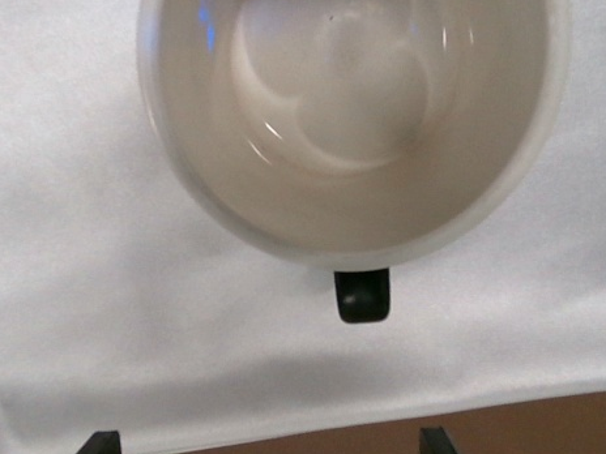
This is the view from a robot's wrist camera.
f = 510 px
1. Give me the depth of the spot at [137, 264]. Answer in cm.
It's 22.3 cm away.
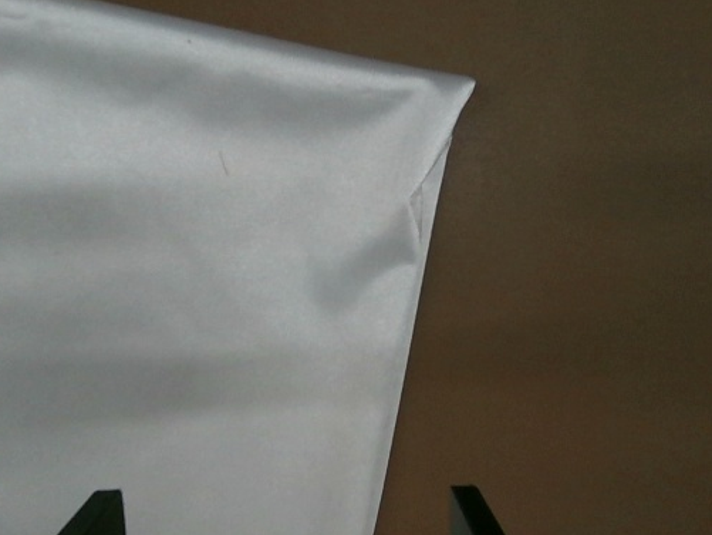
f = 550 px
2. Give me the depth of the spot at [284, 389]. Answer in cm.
It's 29.4 cm away.
